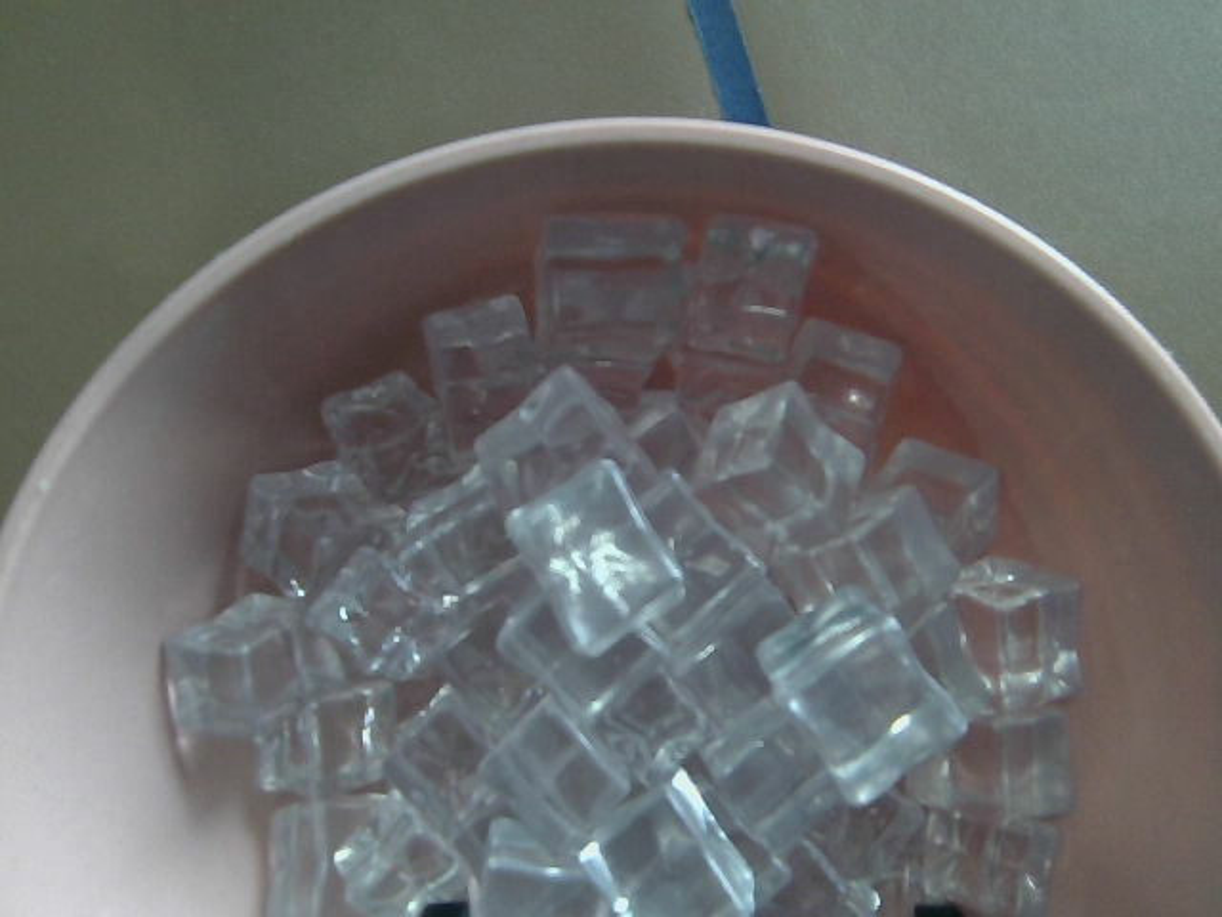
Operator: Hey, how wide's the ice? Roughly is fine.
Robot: About 2 centimetres.
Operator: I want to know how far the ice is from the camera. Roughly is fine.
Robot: Looks like 16 centimetres.
